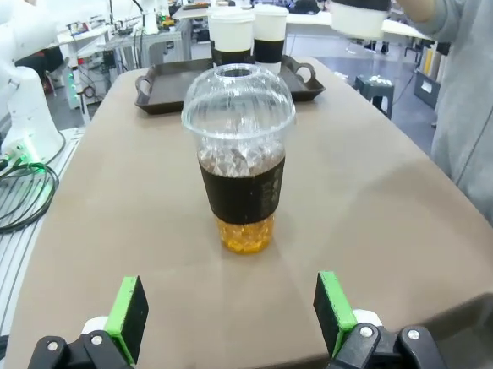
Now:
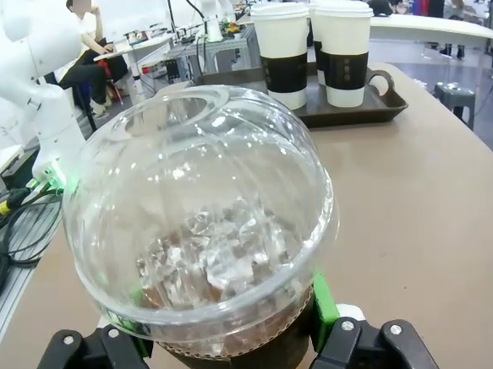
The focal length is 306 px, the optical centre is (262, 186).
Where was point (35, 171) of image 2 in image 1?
[7, 148]
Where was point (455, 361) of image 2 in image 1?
[365, 229]
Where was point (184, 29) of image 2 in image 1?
[121, 22]
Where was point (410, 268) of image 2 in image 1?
[329, 182]
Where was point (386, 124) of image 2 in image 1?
[308, 104]
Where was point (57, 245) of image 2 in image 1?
[65, 189]
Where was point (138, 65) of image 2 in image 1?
[76, 56]
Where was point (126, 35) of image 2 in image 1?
[68, 25]
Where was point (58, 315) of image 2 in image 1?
[83, 233]
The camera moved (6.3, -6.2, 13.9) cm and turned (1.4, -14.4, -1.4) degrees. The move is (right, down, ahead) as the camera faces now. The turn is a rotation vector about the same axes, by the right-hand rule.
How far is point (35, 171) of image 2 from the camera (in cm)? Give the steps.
Same point in image 1: (7, 148)
Lens distortion: too large to triangulate
Depth by eye ≈ 61.9 cm
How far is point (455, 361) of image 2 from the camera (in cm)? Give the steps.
Same point in image 1: (365, 229)
Lens distortion: too large to triangulate
Depth by eye ≈ 15.8 cm
